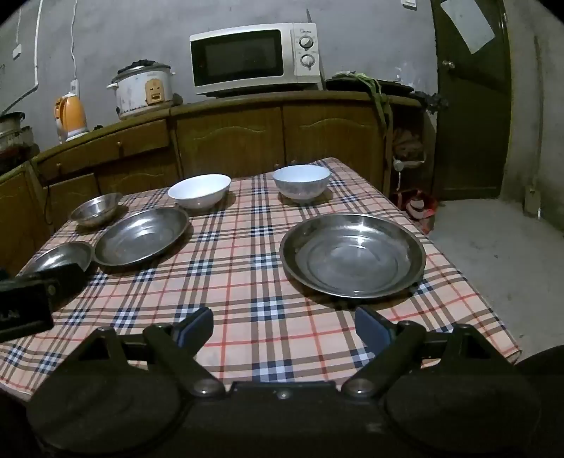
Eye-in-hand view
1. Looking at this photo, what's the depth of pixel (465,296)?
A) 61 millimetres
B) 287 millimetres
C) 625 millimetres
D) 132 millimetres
B)
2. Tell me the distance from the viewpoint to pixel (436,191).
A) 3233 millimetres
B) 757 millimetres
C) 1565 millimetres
C)
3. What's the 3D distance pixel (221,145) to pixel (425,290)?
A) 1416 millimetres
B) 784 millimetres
B)
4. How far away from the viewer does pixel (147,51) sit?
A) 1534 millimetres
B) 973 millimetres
B)
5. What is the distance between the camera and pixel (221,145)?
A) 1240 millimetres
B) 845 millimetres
B)
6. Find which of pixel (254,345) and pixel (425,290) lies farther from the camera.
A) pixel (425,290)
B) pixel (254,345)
A)
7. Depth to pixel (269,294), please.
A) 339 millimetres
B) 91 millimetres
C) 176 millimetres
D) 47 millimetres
A)
